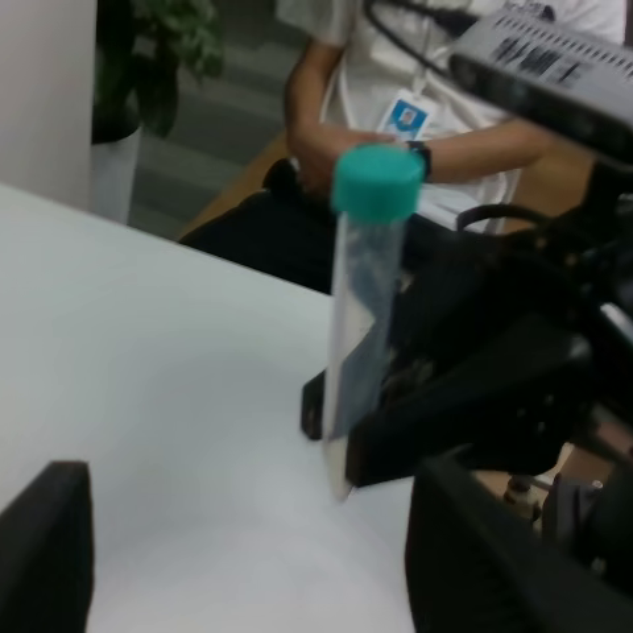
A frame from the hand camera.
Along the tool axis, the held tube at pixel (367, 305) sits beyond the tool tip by 95 mm.
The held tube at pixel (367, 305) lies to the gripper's right.
